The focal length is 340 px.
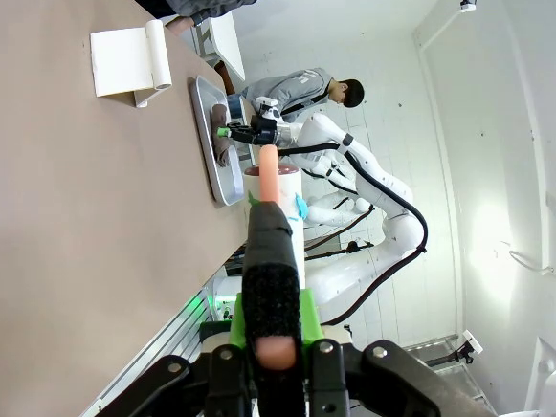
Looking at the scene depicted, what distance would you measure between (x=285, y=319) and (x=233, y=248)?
35.42 inches

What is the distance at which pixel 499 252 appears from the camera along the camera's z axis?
2.745 meters

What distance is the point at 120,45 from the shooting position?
43.0 centimetres

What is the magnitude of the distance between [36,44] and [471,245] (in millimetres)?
3955

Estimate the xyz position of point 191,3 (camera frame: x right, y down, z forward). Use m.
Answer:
(-0.230, -0.557, 0.804)

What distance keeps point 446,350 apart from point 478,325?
783 mm

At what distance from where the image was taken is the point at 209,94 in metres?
1.001

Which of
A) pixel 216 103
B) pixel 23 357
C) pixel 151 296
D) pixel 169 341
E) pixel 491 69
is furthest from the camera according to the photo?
pixel 491 69

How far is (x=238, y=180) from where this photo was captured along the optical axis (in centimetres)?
117.9

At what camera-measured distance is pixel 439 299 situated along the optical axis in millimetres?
4047

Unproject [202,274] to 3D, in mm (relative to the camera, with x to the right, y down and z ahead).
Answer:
(-159, 137, 704)

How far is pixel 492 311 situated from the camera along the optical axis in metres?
2.940

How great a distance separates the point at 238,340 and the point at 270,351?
13mm

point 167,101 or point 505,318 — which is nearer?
point 167,101

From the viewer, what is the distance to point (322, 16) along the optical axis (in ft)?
10.819

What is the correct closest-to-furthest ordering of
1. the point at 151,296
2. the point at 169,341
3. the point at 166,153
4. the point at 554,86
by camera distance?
1. the point at 151,296
2. the point at 166,153
3. the point at 169,341
4. the point at 554,86

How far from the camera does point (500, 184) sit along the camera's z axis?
2557mm

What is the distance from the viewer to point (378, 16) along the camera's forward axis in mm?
3266

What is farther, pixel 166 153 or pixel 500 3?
pixel 500 3

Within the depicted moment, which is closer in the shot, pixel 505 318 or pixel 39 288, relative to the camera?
pixel 39 288

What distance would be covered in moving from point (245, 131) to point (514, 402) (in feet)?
11.104

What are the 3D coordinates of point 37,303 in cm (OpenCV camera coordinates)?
(-22.5, 8.7, 26.1)

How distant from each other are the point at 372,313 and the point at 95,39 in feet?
14.448
